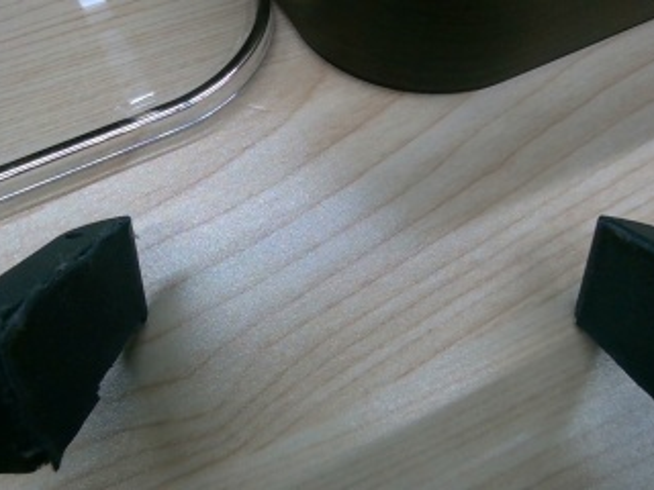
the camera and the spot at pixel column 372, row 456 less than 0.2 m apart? yep
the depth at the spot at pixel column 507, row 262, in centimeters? 11.9 cm
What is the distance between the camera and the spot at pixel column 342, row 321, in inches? 4.5 in
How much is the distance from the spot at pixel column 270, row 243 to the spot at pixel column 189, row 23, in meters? 0.081 m
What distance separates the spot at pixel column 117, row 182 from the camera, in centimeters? 12.7 cm
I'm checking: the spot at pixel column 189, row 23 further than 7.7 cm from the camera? yep
